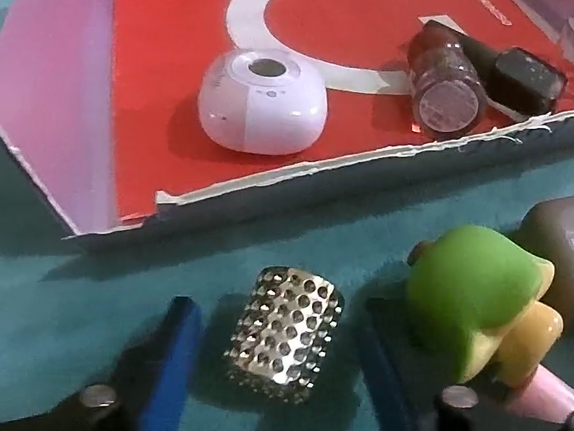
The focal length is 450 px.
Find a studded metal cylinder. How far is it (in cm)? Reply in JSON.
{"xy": [285, 330], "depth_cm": 10.5}
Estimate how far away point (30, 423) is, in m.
0.067
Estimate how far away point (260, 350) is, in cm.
10.2
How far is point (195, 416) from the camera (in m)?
0.111
